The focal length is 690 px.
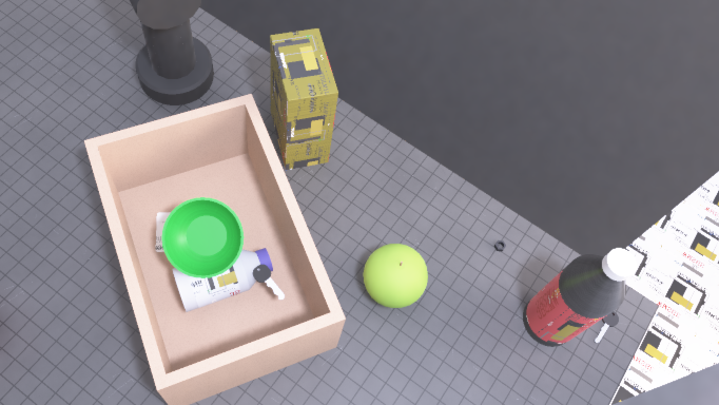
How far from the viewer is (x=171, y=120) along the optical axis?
0.801 meters

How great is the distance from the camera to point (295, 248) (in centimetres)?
80.5

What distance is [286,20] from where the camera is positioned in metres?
1.493

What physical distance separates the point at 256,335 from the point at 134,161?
25.9cm

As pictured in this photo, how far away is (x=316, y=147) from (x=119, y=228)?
0.274 m

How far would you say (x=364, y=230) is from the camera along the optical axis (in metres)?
0.900

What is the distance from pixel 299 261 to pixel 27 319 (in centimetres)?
32.7

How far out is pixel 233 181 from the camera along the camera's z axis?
2.971 feet

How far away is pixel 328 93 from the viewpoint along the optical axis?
0.787 m

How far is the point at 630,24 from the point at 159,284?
74.0cm

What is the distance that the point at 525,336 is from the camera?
0.861 m

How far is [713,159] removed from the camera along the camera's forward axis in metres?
1.083

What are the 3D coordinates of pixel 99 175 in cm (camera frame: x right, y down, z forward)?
(-29.0, -3.0, 76.1)

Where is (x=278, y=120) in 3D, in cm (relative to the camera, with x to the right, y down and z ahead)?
(-10.5, -10.6, 89.2)

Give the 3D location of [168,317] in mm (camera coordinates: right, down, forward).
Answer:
(-229, 138, 818)

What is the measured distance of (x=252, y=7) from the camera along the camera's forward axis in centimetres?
153.5
